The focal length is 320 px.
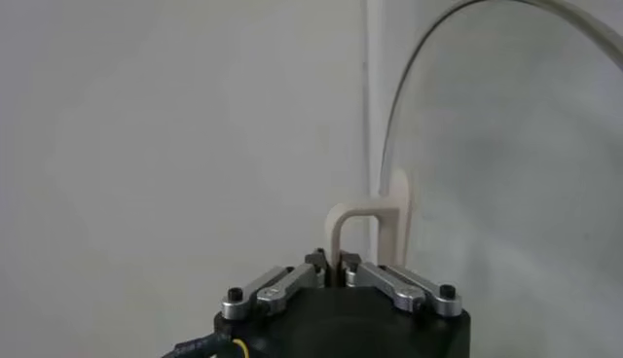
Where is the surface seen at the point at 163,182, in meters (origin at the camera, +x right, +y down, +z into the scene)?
(-0.242, 0.001, 0.509)

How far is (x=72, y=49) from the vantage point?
0.453m

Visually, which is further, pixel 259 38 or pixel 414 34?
pixel 259 38

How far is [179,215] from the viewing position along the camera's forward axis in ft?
1.718

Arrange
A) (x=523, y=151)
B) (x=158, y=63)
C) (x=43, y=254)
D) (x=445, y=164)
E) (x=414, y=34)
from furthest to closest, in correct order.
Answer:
(x=43, y=254)
(x=158, y=63)
(x=414, y=34)
(x=445, y=164)
(x=523, y=151)

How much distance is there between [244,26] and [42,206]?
42.2 centimetres

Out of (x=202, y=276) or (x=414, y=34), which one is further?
(x=202, y=276)

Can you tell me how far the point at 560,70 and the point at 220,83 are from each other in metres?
0.434

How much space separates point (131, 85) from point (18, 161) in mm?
207

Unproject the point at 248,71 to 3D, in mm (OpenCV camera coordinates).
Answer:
(-100, -168, 486)

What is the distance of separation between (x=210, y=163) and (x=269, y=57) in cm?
18.8

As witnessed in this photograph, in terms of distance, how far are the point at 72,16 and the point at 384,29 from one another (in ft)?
1.417

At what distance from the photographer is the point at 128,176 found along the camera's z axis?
0.501 m

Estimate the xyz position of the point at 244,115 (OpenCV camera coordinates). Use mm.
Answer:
(-109, -104, 500)

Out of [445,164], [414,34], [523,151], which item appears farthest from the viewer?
[414,34]

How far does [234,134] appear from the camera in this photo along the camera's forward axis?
50.4 centimetres

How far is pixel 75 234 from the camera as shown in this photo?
51.2cm

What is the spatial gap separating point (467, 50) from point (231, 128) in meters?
0.366

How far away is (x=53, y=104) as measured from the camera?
46.6 cm

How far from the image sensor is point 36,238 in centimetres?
50.6

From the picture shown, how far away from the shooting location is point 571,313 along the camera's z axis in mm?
155

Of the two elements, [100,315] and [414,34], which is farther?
[100,315]

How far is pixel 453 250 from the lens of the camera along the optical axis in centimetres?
26.6
